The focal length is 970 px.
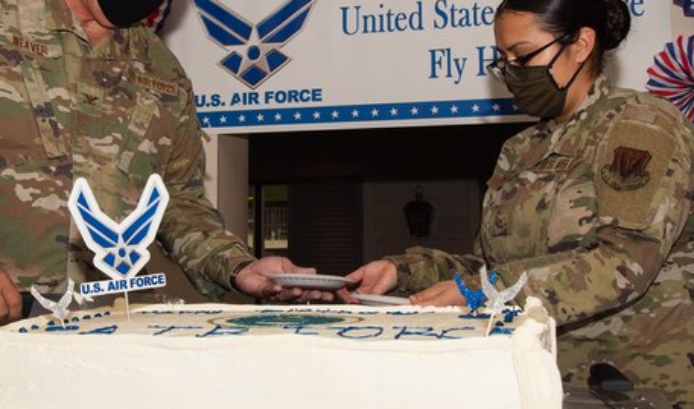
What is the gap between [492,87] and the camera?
10.5ft

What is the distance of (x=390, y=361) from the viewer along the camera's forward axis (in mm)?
1083

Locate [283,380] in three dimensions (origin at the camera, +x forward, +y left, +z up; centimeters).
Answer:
(110, 7, -20)

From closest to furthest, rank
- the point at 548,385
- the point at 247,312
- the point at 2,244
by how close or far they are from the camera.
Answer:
the point at 548,385 < the point at 247,312 < the point at 2,244

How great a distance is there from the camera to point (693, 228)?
200 cm

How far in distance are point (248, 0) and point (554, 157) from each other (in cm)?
172

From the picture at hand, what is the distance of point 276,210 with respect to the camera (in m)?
11.8

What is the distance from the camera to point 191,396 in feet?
3.69

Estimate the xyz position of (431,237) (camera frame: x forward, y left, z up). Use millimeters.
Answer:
(10663, -922, -362)

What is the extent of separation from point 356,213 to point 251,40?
297 inches

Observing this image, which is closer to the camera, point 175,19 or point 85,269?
point 85,269

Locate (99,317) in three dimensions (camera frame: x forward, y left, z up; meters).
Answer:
(1.48, 0.38, -0.17)

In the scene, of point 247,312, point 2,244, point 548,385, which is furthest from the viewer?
point 2,244

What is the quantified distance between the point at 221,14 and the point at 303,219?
24.8ft

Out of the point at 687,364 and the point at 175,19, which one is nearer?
the point at 687,364

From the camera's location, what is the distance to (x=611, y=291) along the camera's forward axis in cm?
173

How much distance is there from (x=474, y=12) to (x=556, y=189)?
1.39 m

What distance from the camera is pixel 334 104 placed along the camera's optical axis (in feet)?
11.0

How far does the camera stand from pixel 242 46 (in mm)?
3445

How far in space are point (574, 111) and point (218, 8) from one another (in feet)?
5.70

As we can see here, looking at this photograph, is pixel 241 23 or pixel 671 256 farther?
pixel 241 23

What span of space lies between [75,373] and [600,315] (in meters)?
1.18

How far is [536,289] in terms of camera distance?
1701 mm
